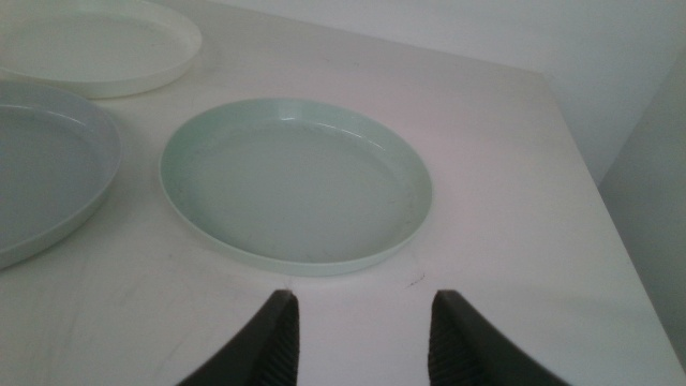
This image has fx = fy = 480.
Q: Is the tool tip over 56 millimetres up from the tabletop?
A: Yes
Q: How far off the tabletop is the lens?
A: About 224 millimetres
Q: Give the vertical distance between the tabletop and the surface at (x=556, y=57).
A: About 23 millimetres
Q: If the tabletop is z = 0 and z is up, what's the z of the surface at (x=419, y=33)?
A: About 16 millimetres
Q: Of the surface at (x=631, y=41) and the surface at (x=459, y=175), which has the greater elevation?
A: The surface at (x=631, y=41)
